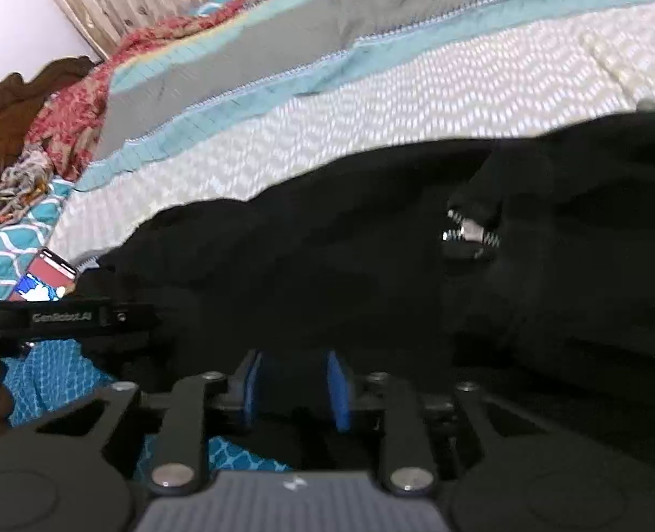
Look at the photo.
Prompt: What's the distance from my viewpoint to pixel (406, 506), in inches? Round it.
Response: 2 inches.

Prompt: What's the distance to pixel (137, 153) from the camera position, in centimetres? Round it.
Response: 73 centimetres.

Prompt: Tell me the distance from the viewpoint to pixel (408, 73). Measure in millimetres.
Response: 456 millimetres.

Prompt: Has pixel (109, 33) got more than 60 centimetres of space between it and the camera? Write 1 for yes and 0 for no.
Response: 1

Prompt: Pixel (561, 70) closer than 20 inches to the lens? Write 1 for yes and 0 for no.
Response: 1

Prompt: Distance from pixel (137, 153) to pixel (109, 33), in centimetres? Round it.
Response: 102 centimetres.

